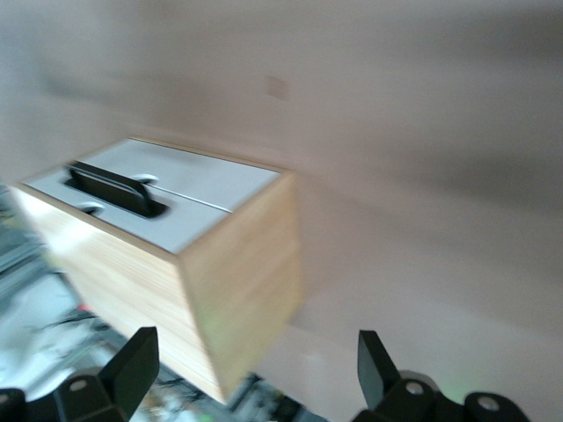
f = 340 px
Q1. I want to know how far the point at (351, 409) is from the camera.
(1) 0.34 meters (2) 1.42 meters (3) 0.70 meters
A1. (3)

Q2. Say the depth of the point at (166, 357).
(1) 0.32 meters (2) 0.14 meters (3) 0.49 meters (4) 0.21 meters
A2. (3)

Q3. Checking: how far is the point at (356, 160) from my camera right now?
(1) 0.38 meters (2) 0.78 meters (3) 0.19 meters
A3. (1)

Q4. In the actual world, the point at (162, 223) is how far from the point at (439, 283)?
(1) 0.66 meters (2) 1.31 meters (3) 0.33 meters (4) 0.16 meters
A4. (3)

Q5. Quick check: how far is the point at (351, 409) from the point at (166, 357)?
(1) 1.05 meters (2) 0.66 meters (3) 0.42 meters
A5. (3)

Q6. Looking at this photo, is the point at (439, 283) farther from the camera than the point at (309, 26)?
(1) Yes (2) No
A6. (1)

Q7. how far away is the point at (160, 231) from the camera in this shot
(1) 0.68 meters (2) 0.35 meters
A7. (2)

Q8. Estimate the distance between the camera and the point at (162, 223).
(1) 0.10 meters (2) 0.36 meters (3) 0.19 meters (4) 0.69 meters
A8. (2)

